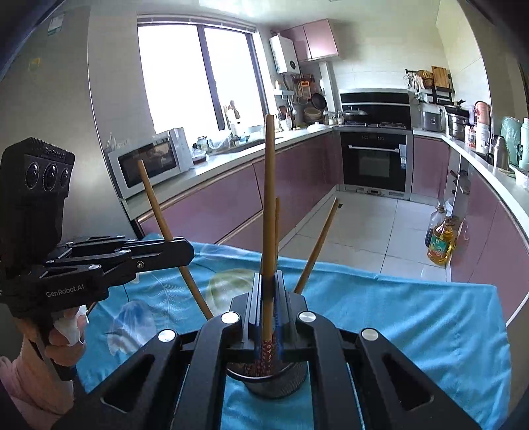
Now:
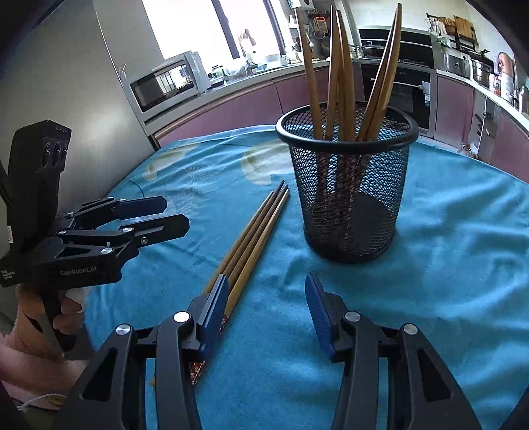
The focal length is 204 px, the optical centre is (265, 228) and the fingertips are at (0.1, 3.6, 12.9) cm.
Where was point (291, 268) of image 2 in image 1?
[231, 397]
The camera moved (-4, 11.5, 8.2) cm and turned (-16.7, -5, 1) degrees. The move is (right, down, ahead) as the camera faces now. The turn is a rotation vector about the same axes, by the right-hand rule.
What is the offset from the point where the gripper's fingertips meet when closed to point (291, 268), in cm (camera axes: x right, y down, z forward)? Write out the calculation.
In image 1: (231, 397)
Lens distortion: too large to triangulate
Depth ≈ 15.8 cm
Right of the camera = (x − centre x) × depth ÷ focal length = (291 − 265) × 15.8 ÷ 204 = 2.0 cm
Down from the camera = (y − centre y) × depth ÷ focal length = (268 − 228) × 15.8 ÷ 204 = 3.1 cm
Offset = (right, down, depth) − fingertips = (2.0, 3.1, 15.8) − (0.1, 3.6, 12.9) = (1.9, -0.5, 2.9) cm
Between the fingers? no
